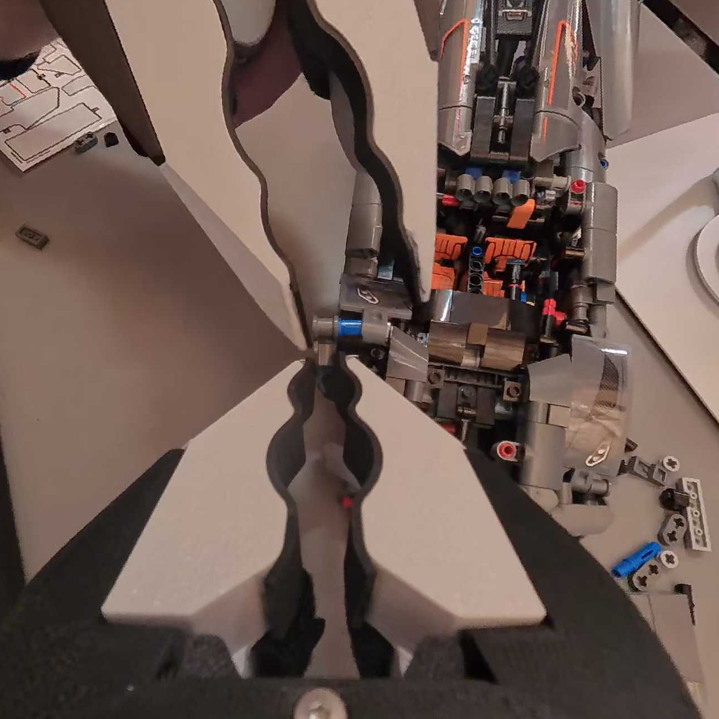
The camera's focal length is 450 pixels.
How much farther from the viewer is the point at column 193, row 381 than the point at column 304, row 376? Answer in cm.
10.2
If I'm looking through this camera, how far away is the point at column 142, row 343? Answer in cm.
23.0
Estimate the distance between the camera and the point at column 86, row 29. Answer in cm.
11.1
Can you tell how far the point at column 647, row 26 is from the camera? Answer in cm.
38.1
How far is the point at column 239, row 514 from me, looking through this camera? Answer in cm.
7.5
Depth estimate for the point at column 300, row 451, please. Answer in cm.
11.6
